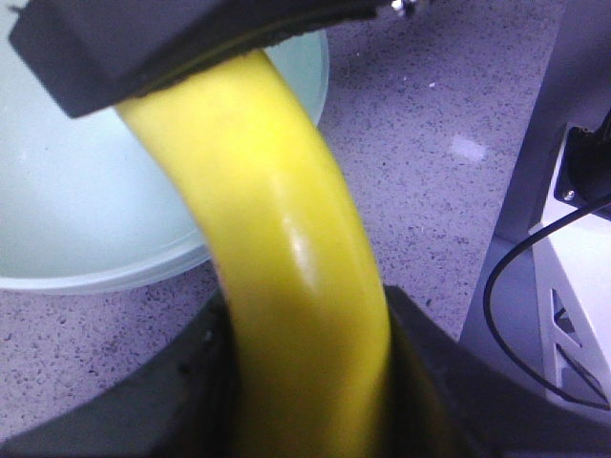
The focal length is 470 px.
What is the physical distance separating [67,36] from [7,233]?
0.157 m

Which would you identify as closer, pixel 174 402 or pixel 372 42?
pixel 174 402

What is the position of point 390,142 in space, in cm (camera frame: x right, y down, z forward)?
(5.5, -4.3, 30.3)

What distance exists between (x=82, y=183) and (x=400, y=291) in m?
0.210

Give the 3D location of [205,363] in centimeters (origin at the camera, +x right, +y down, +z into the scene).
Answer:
(-1.7, 2.6, 8.0)

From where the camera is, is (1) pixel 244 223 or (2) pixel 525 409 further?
(1) pixel 244 223

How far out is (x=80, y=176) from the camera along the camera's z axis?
262mm

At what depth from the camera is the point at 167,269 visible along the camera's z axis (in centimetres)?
18.9

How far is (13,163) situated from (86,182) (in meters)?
0.035

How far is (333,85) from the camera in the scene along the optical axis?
319mm

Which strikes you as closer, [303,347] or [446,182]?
[303,347]

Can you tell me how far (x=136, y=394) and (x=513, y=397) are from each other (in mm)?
55

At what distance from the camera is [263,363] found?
7.6cm

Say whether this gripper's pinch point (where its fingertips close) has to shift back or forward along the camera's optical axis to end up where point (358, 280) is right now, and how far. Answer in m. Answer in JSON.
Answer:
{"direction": "back", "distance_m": 0.023}

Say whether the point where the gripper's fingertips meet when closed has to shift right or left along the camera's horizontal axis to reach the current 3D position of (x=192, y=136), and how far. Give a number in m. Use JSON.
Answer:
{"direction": "left", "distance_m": 0.022}

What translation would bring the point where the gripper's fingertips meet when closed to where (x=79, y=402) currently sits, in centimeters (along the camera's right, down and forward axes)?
(-10.6, 5.7, 10.7)

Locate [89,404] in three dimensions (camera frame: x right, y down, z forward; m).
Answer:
(-0.031, 0.028, 0.069)

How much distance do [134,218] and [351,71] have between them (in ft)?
0.575

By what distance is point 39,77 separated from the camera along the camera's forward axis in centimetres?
9.7

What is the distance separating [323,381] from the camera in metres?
0.089

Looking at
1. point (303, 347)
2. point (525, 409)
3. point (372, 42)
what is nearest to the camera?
point (525, 409)

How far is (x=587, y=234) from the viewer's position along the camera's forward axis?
413mm

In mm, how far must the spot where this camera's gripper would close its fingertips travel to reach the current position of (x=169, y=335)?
145

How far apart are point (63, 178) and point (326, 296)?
219 mm

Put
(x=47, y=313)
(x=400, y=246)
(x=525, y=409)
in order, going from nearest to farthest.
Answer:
(x=525, y=409) → (x=47, y=313) → (x=400, y=246)

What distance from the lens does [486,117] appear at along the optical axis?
0.318 metres

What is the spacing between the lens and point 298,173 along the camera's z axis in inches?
3.62
